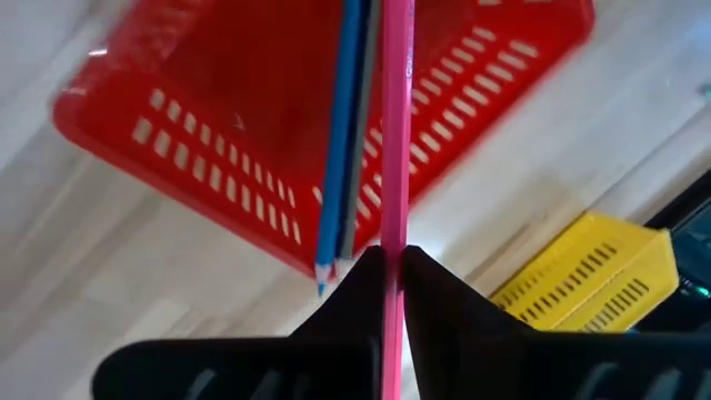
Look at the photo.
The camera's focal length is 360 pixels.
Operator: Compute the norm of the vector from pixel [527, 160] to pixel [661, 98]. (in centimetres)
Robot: approximately 12 centimetres
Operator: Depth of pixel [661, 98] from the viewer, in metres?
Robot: approximately 0.27 metres
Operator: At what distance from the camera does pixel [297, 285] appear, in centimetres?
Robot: approximately 23 centimetres
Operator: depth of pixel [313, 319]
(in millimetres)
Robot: approximately 65 millimetres
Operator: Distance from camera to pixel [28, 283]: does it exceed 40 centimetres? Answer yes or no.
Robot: no
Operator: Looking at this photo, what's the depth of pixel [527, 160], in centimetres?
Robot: approximately 25 centimetres
